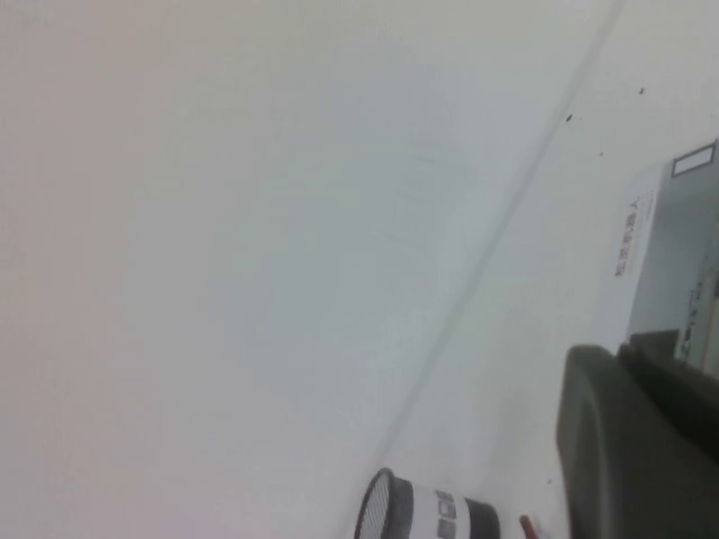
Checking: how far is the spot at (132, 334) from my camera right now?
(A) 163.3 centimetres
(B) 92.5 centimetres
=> (B) 92.5 centimetres
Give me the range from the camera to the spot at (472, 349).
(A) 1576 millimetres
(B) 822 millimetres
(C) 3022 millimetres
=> (B) 822 millimetres
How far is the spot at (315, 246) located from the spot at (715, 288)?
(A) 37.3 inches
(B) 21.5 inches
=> (B) 21.5 inches
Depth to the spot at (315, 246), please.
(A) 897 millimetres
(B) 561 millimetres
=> (A) 897 millimetres
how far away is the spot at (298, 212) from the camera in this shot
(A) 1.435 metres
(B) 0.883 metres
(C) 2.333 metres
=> (B) 0.883 metres
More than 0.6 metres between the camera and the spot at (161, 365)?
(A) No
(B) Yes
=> (B) Yes
